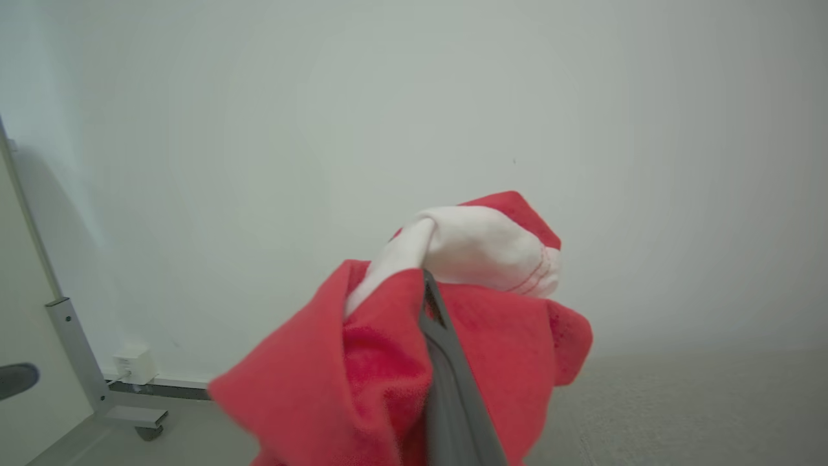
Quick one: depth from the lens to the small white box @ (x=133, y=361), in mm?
Roughly 830 mm
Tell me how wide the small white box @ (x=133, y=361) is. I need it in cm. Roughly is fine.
Roughly 9 cm
